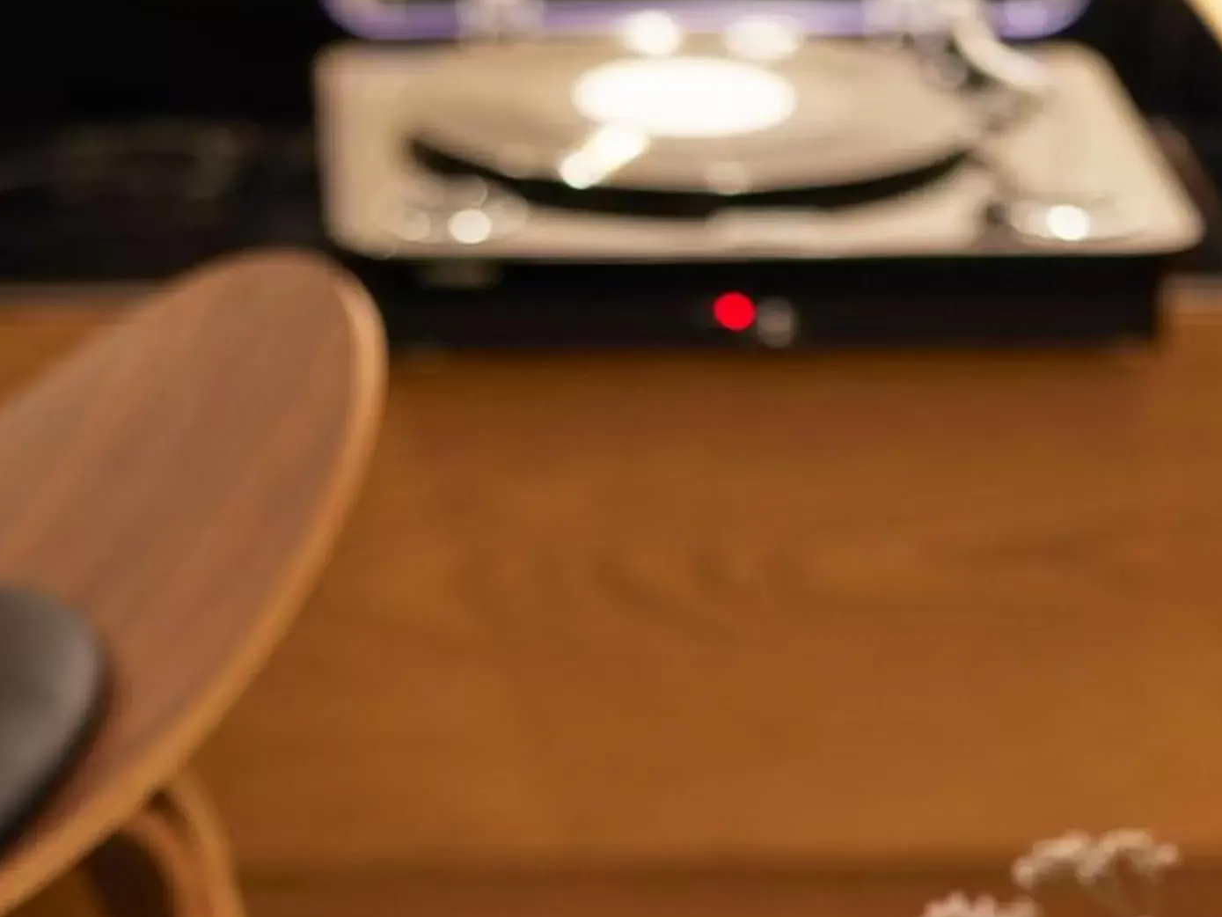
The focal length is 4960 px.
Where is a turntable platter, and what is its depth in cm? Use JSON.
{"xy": [691, 123], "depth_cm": 238.6}
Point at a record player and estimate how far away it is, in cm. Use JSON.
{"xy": [744, 173], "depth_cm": 232.1}
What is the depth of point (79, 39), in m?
2.551
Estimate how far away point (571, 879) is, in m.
2.516
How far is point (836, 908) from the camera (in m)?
2.539
